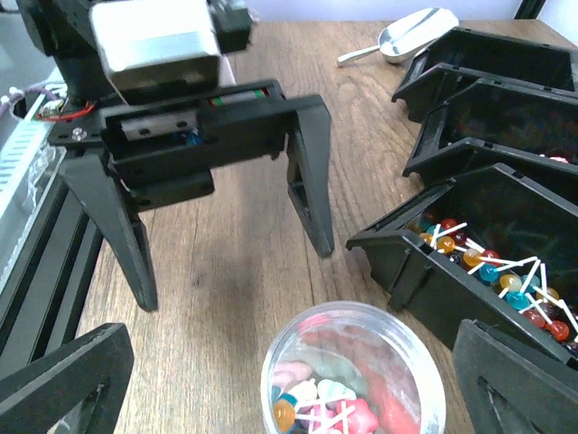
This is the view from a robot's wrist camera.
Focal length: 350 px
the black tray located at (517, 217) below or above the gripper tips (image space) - above
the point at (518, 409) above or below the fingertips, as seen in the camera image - below
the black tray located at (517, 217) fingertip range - 25 cm
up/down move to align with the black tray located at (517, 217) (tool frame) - 4 cm down
